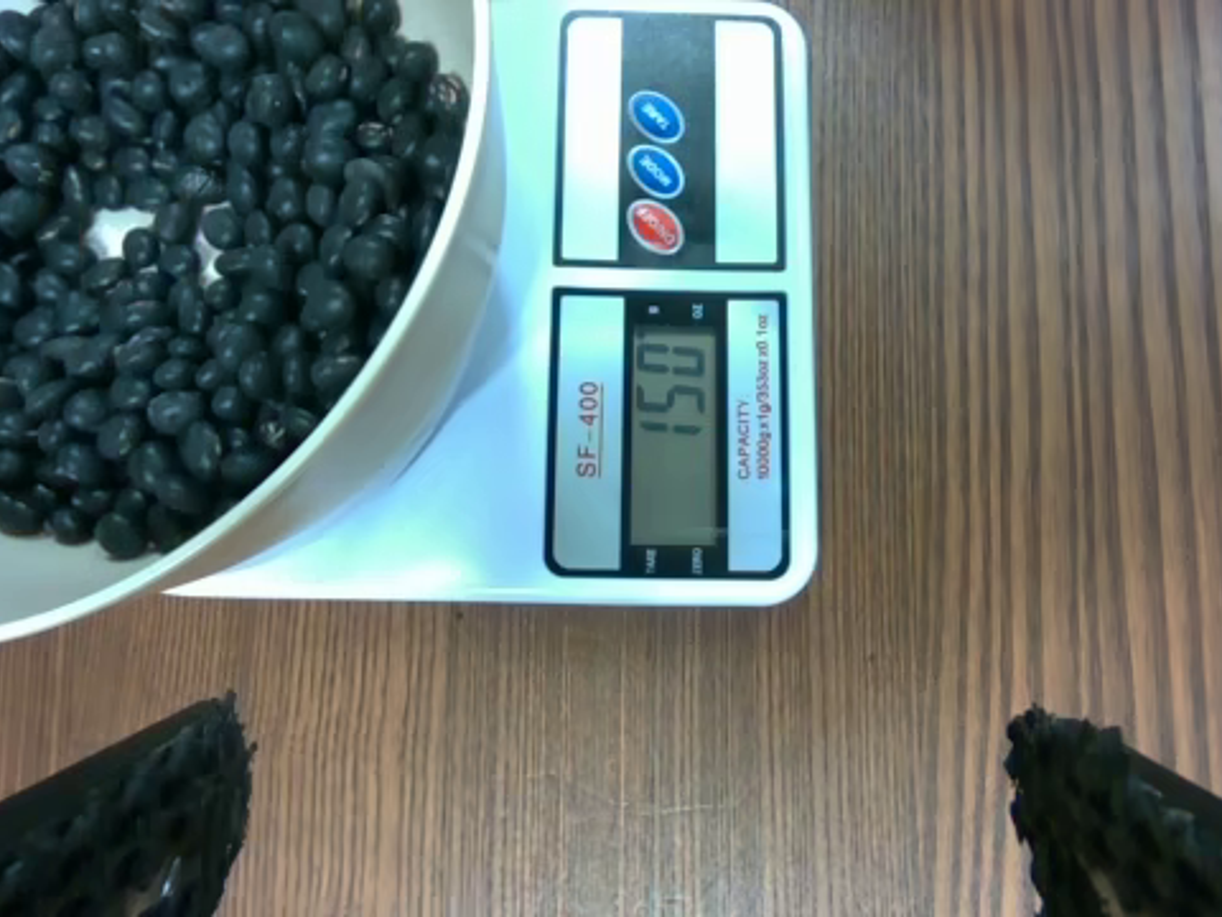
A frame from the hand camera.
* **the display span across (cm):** 2.0
